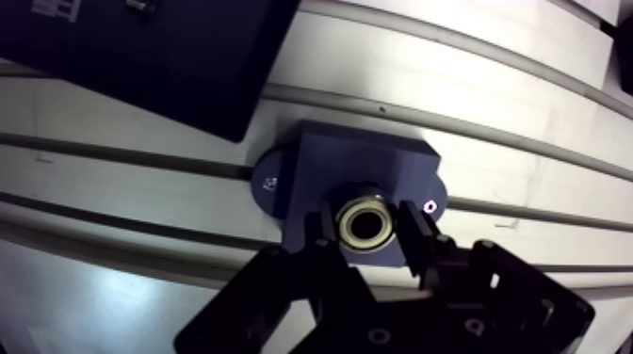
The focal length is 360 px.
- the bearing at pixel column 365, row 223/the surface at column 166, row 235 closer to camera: the bearing at pixel column 365, row 223
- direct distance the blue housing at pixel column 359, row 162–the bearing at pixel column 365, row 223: 3.1 cm
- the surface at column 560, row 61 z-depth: 18.0 cm
